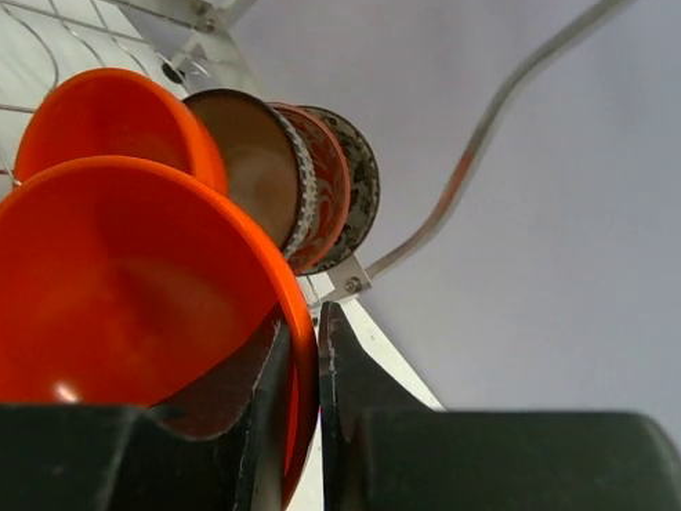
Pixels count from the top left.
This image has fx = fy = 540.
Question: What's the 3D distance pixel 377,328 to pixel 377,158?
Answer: About 6.8 in.

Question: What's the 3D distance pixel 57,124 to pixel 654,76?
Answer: About 16.2 in.

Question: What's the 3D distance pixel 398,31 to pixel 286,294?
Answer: About 15.3 in.

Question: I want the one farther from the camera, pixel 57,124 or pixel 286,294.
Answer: Pixel 57,124, I'd say.

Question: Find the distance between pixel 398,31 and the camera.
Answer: Around 17.9 in.

